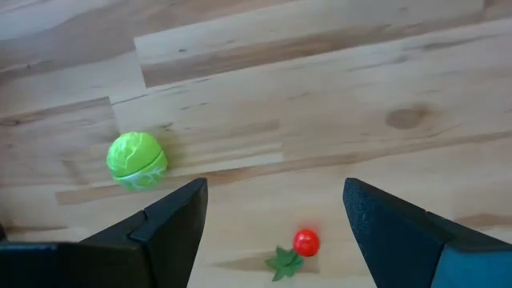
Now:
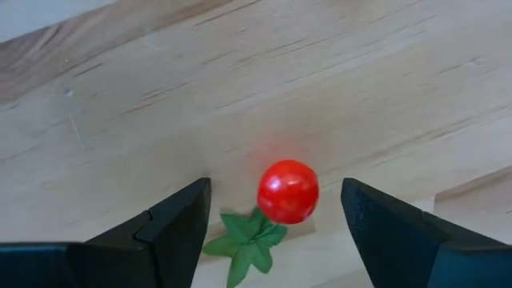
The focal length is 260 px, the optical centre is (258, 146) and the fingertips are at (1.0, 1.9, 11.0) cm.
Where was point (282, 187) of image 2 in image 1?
[304, 239]
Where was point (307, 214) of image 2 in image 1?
[314, 253]
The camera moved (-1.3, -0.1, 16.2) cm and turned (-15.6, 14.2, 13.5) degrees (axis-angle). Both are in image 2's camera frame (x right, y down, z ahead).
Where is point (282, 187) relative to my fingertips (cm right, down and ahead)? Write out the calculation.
Match in image 1: (304, 239)
Lens distortion: small, but there's too little parallax to triangulate reliably
Depth by eye ≈ 9.7 cm
Right of the camera = (x - centre x) × depth / focal length = (282 - 258) × 9.7 / 260 = 0.9 cm
Down from the camera = (y - centre y) × depth / focal length = (187 - 146) × 9.7 / 260 = 1.5 cm
Offset = (right, down, depth) - fingertips = (0.9, 1.5, 9.7) - (1.0, 1.9, 11.0) = (-0.1, -0.4, -1.3) cm
Would the fingertips close on that exact spot? yes
